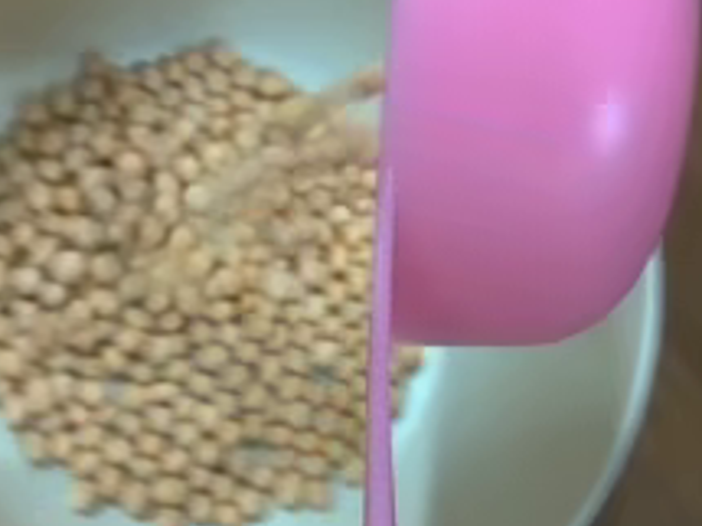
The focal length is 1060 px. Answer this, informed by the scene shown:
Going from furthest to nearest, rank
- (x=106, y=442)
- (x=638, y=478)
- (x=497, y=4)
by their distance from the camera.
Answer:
(x=638, y=478), (x=106, y=442), (x=497, y=4)

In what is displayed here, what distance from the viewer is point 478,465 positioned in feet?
0.791

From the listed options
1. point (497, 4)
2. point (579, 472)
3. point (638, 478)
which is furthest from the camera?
point (638, 478)

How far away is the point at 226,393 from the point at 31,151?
2.76 inches

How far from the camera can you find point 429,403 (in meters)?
0.264

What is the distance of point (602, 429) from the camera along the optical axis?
0.215m

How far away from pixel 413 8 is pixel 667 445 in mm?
258

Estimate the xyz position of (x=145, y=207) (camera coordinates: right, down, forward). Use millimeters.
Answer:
(-47, -13, 245)

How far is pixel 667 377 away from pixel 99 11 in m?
0.205

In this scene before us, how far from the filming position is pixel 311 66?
0.860 feet

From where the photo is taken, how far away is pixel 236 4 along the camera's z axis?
0.823 feet

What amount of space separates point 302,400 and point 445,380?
38 mm

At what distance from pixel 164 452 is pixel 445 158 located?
15.3 centimetres

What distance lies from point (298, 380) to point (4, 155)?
84 mm

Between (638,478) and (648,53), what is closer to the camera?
(648,53)

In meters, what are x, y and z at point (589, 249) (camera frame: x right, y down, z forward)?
(0.025, -0.001, 0.112)

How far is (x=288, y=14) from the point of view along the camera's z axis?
9.93 inches

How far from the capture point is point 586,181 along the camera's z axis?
107mm

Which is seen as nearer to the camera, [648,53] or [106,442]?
[648,53]

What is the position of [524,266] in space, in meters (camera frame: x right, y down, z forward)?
(0.019, 0.000, 0.113)

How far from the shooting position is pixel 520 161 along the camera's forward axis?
0.106 m

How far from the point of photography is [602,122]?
4.14 inches

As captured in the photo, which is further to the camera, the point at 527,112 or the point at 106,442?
the point at 106,442
